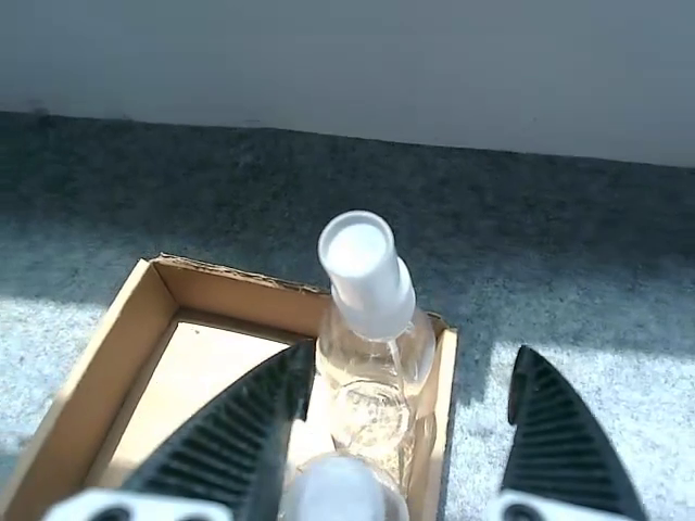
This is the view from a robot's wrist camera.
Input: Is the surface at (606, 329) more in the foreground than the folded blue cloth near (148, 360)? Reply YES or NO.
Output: No folded blue cloth in view, so I can't say.
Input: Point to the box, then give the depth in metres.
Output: (110, 380), 0.222 meters
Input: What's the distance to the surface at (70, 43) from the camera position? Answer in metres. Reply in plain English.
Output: Around 0.311 meters.
